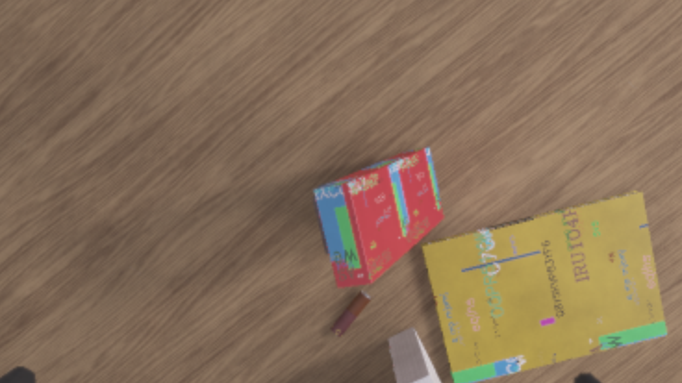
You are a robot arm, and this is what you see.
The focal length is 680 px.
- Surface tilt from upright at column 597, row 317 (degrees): 90
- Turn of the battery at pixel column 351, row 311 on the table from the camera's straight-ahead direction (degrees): 34
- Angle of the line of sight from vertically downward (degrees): 6
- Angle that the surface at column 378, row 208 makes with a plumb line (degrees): 22
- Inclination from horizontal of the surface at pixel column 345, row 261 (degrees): 22
